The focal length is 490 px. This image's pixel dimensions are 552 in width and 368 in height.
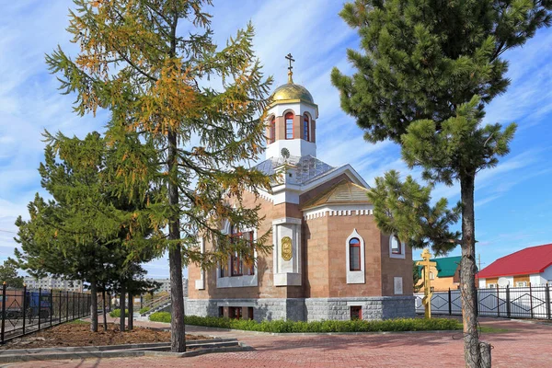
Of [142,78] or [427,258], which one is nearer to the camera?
[142,78]

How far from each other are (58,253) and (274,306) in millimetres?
9219

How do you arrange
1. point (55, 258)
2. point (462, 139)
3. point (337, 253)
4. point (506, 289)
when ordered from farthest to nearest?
1. point (506, 289)
2. point (337, 253)
3. point (55, 258)
4. point (462, 139)

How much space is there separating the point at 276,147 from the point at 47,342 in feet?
53.6

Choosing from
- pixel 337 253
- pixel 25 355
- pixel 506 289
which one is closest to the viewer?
pixel 25 355

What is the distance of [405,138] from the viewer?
865cm

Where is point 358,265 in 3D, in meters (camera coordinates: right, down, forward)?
(3.55, 3.51, 21.30)

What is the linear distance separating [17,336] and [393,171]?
1491 centimetres

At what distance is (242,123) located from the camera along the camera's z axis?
44.5 ft

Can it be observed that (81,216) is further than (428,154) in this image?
Yes

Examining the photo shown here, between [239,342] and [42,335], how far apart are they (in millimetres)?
7935

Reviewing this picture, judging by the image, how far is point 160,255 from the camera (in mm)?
13016

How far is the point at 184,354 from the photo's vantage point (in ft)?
41.7

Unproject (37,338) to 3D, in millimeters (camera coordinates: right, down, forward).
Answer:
(-8154, 5263, 16891)

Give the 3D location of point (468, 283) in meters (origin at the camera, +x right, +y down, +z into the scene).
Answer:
(3.29, 1.70, 8.45)

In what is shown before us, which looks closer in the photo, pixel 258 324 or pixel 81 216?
pixel 81 216

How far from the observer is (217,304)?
85.3 ft

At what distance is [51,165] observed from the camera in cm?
1909

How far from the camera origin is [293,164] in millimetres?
26609

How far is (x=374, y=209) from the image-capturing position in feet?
31.4

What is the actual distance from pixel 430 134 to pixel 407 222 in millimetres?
1603

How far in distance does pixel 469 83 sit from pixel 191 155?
7446mm

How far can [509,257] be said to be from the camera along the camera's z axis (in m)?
41.8
